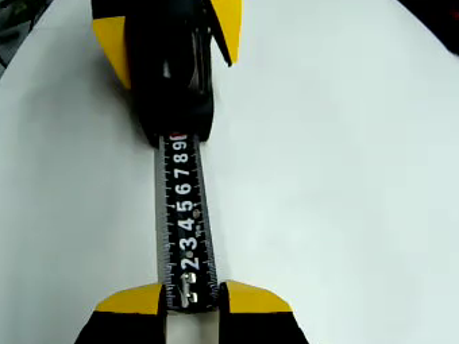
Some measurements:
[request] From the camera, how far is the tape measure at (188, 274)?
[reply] 11.6 centimetres
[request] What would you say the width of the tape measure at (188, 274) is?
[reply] 2.4 centimetres
